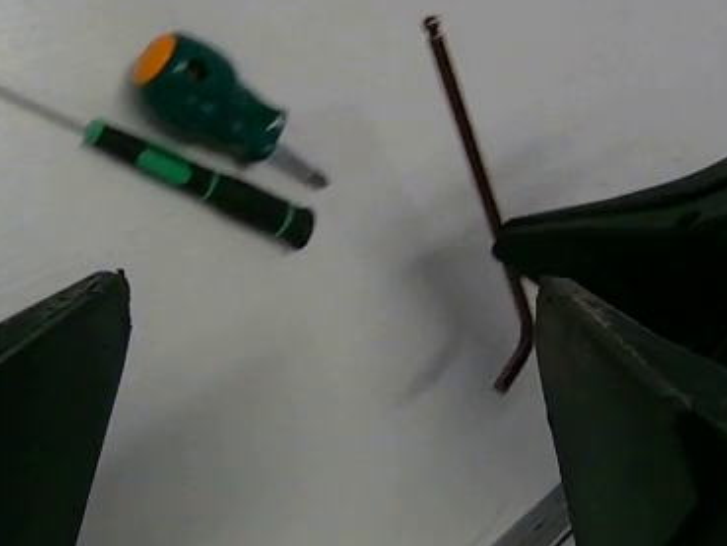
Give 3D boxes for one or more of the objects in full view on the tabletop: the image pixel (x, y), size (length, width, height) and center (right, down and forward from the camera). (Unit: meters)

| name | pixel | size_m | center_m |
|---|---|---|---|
| green stubby screwdriver | [190, 87] | [0.082, 0.030, 0.032] | [-0.055, -0.057, 0.298] |

